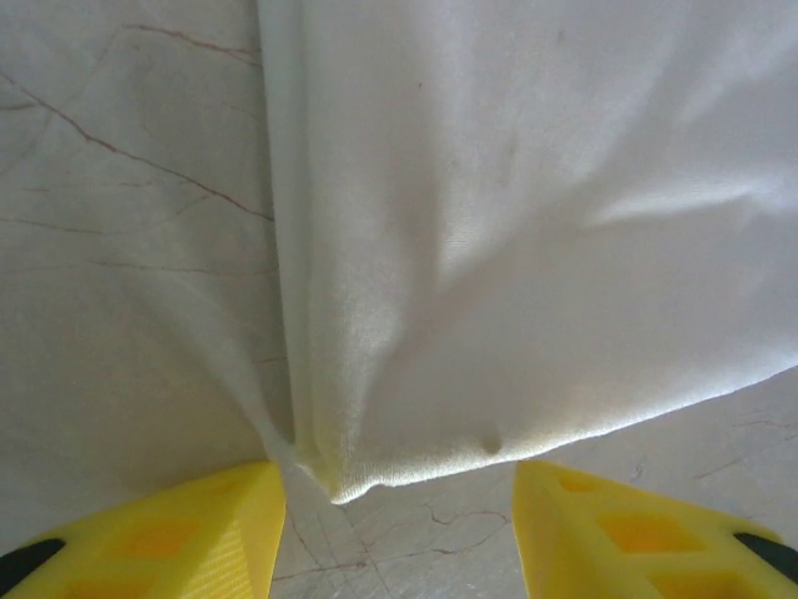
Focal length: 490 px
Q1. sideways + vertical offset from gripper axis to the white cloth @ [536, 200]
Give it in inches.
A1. right 1.1in, up 1.9in

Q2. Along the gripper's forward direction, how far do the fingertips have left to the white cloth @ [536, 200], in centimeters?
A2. 2.6cm

